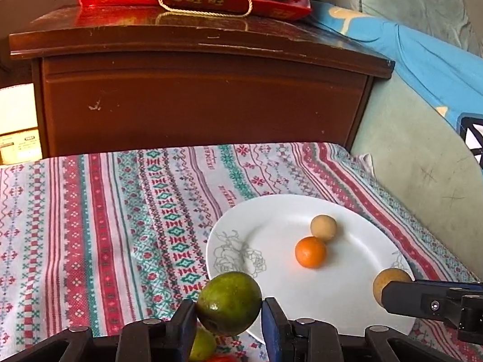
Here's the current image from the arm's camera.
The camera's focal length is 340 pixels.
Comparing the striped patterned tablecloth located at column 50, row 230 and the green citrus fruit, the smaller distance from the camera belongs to the green citrus fruit.
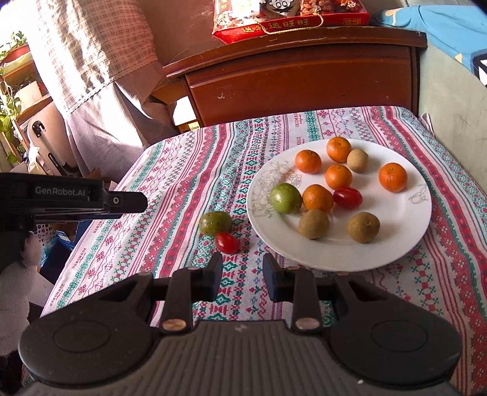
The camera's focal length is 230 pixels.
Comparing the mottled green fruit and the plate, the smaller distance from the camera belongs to the plate.
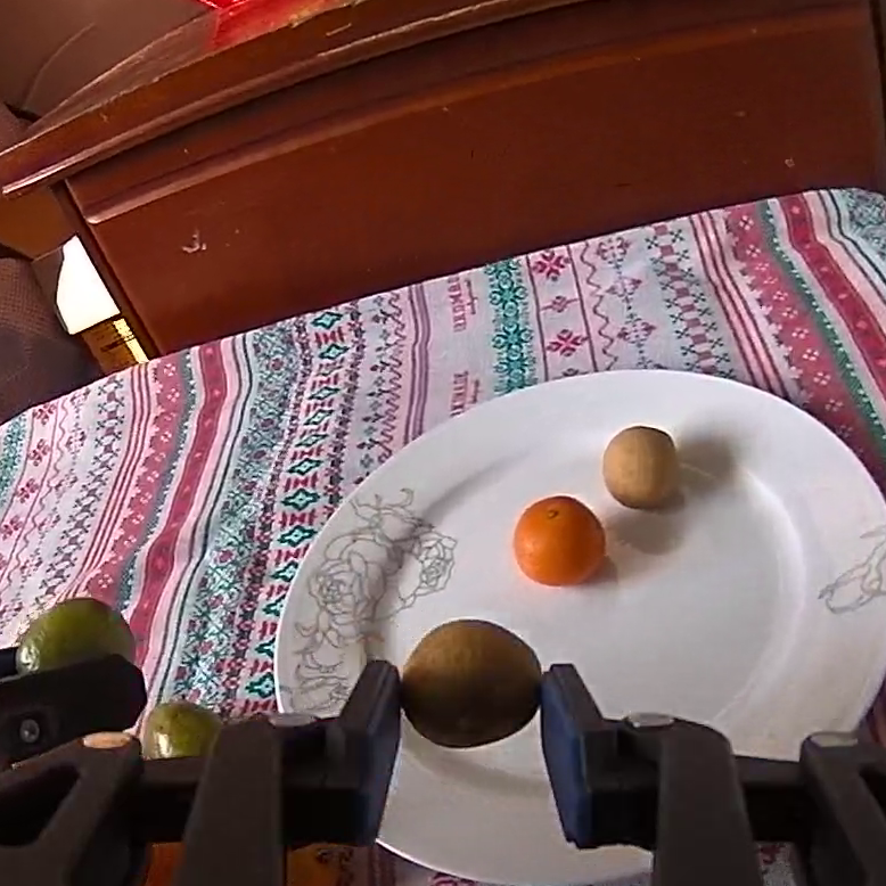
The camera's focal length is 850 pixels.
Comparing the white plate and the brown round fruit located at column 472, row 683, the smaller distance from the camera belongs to the brown round fruit.
